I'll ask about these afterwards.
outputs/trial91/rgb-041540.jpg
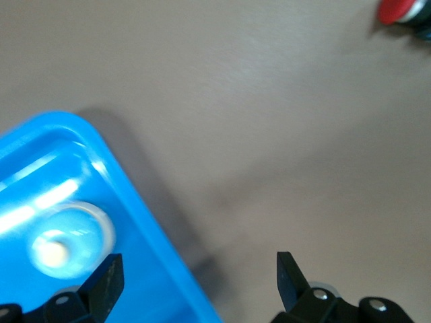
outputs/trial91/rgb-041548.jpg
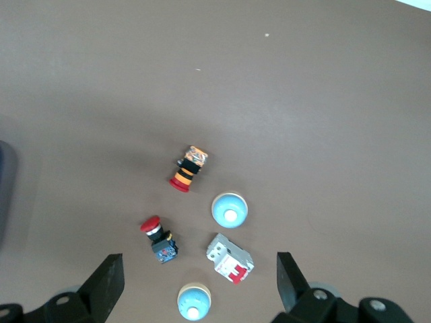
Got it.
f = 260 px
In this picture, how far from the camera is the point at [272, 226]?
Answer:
48.4 cm
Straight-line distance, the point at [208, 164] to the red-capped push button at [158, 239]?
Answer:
16.0 cm
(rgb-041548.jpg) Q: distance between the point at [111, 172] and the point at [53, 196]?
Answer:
11.6 cm
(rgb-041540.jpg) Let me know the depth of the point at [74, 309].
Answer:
9.8 cm
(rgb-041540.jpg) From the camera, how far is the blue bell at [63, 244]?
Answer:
20.0 cm
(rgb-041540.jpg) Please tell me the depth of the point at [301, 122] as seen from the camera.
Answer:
24.5 cm
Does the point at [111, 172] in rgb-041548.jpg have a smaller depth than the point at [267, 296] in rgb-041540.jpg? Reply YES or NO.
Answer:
NO
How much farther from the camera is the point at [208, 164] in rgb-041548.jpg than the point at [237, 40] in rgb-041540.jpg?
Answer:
22.9 cm
